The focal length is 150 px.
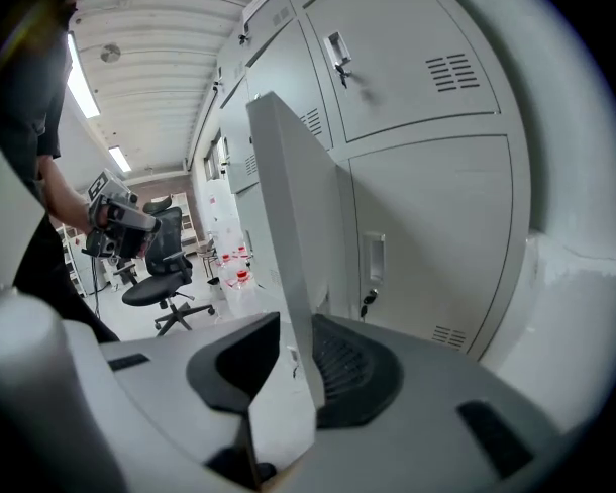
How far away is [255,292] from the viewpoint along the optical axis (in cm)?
87.0

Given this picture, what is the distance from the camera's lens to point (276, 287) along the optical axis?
657mm

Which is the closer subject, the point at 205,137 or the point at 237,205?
the point at 237,205

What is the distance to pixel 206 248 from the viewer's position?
2.333 metres

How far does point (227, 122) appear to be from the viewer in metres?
0.506

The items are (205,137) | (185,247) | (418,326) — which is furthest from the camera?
(185,247)

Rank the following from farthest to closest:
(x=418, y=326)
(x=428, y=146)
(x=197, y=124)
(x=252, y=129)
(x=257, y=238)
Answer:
(x=197, y=124)
(x=257, y=238)
(x=418, y=326)
(x=428, y=146)
(x=252, y=129)

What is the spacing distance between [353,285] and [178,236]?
1.462 metres

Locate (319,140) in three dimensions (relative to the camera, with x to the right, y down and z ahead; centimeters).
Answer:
(2.7, -22.7, 28.7)

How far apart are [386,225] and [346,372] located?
25.0cm

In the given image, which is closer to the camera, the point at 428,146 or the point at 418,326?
the point at 428,146

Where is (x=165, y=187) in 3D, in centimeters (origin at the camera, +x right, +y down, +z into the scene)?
(-391.1, -160.7, 303.6)

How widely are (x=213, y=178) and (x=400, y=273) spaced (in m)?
3.997

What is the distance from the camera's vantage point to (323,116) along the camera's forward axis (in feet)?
0.843

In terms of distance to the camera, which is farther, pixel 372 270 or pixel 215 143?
pixel 215 143

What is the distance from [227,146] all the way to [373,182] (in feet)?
2.157

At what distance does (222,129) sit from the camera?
548 millimetres

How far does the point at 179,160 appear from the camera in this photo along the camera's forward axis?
3.106m

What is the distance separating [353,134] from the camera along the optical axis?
237 millimetres

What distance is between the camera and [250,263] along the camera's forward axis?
78.1 cm

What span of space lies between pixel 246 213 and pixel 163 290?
0.854m

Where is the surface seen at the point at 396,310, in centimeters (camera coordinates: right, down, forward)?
(19.2, 13.9, 29.3)

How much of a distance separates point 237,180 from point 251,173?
0.121m
